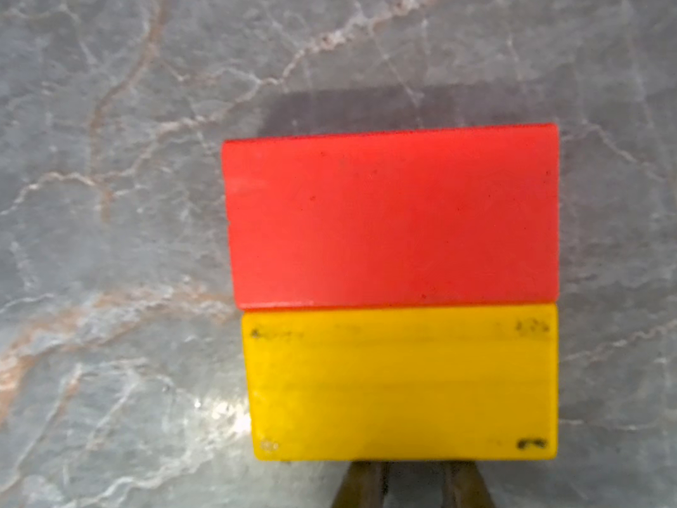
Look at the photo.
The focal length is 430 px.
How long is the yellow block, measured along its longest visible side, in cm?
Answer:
5.5 cm
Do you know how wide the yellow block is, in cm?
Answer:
2.7 cm
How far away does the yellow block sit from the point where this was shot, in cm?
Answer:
7.7 cm
